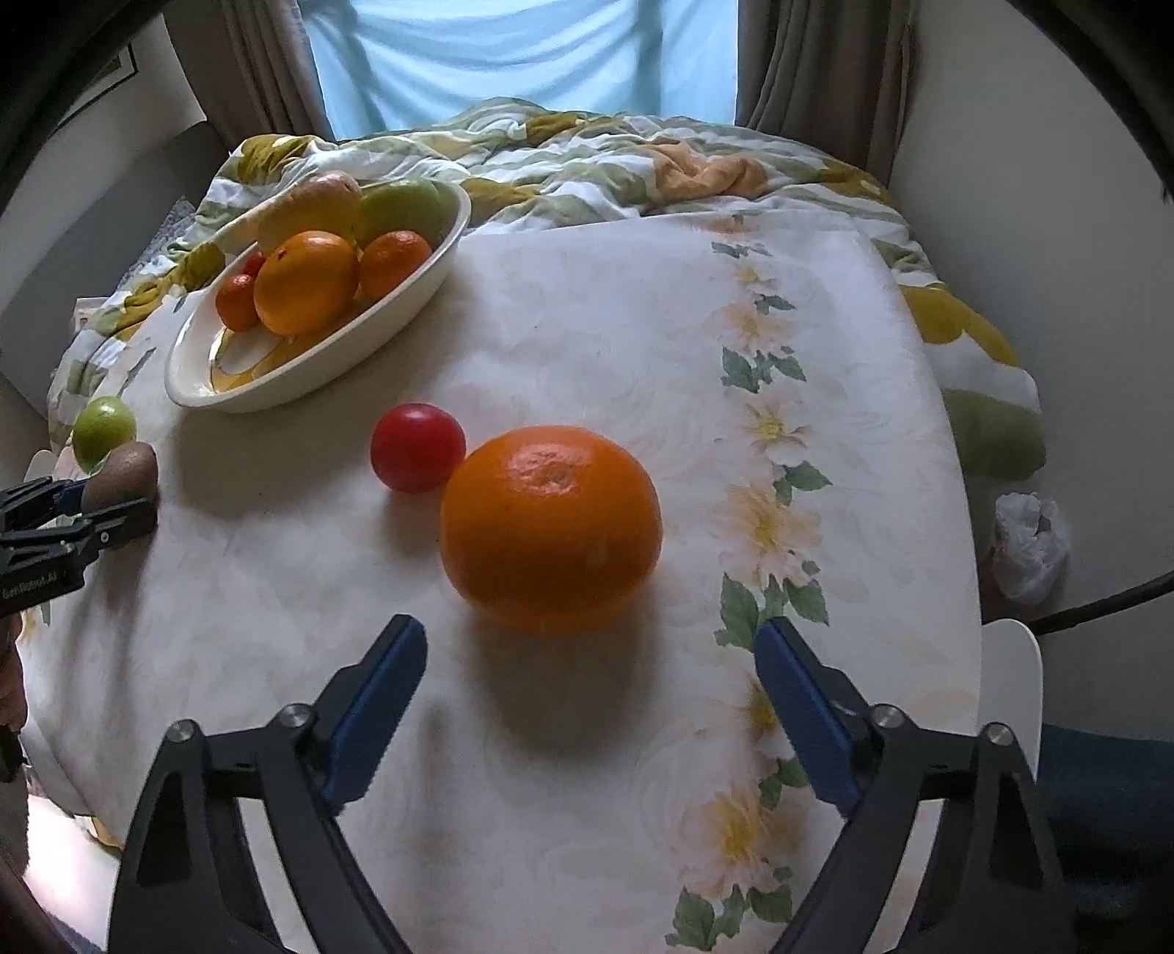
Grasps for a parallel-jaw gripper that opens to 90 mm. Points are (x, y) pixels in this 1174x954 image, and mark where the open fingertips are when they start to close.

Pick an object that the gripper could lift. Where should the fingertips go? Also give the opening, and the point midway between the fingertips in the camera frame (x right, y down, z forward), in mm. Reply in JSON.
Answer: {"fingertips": [[424, 592], [684, 506]], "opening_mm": 81, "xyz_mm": [-10, 14, 128]}

